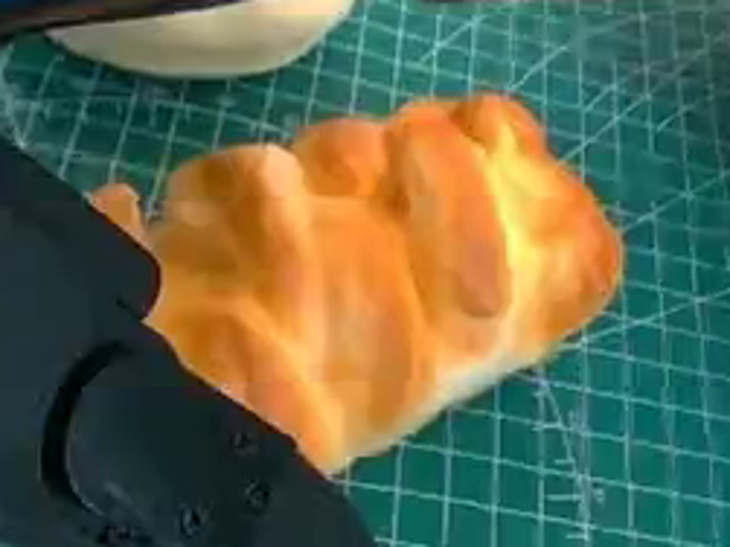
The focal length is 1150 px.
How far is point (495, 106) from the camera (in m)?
0.233
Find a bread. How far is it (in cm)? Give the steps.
Pixel: (362, 274)
Edges: (313, 129), (445, 407)
Size in pixels = sqrt((445 - 313)**2 + (407 - 129)**2) = 308 px
Real size ~ 5.6 cm
Distance = focal length * real size / size in pixels = 1150 * 5.6 / 308 = 20.9 cm
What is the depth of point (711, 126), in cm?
30.2
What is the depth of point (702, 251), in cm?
27.5
